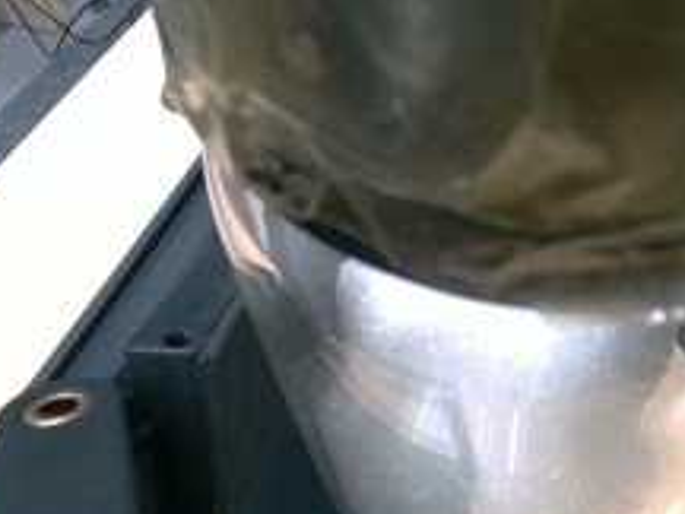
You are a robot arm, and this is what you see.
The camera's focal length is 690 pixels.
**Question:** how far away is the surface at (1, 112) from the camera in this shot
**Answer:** ~1.437 metres

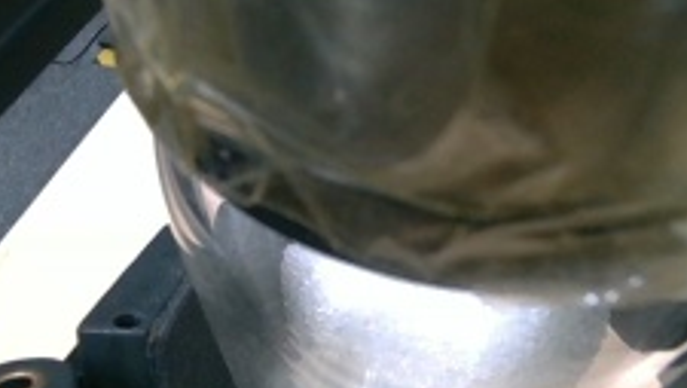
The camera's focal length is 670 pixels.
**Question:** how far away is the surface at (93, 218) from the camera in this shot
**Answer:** ~0.414 metres

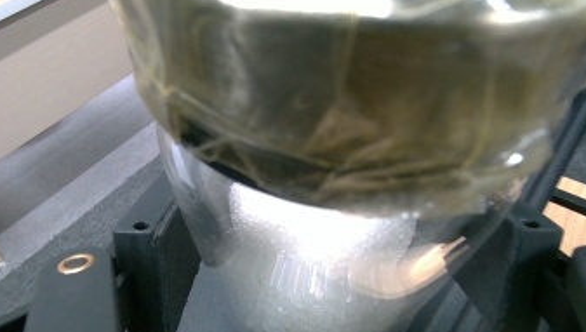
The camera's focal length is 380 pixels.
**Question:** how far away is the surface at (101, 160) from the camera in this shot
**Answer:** ~1.504 metres

